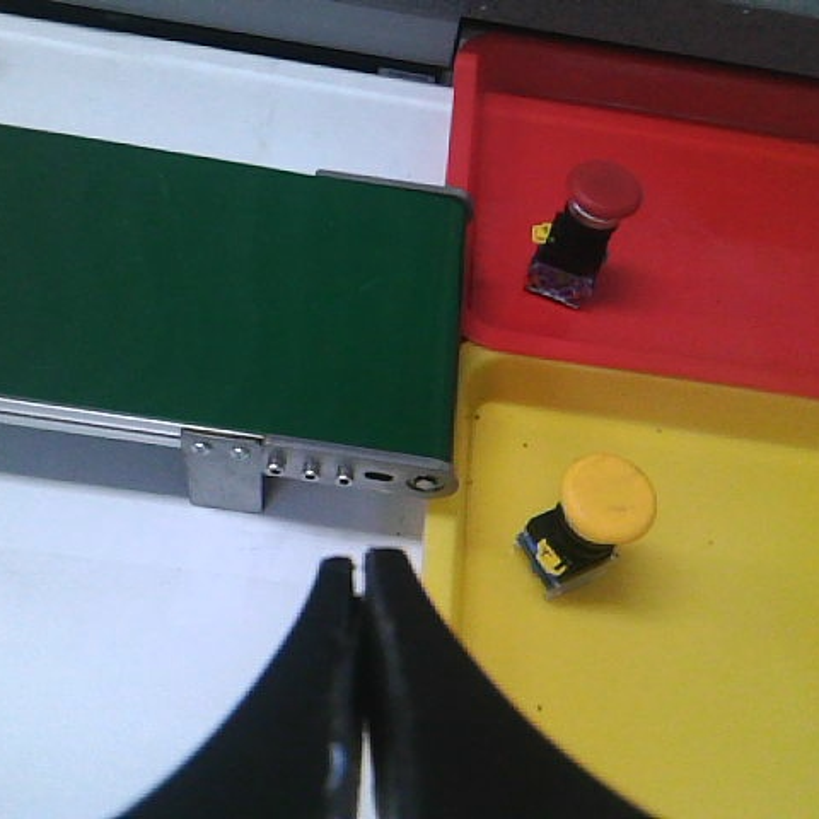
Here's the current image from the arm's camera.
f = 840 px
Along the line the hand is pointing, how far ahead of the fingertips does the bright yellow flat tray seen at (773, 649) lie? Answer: approx. 0.22 m
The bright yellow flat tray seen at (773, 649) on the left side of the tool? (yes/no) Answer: no
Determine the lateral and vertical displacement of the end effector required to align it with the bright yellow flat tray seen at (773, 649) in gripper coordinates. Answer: right 0.18 m, down 0.17 m
